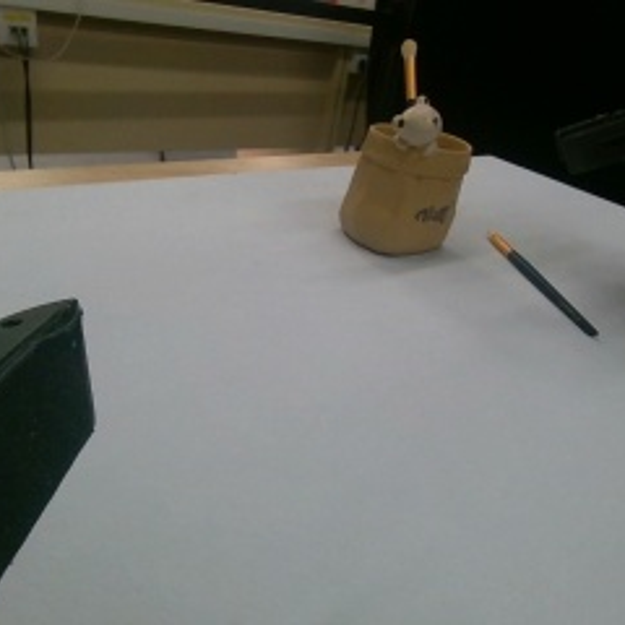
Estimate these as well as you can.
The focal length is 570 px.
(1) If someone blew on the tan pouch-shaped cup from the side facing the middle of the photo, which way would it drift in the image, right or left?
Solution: Right.
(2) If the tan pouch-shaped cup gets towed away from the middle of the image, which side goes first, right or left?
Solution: Right.
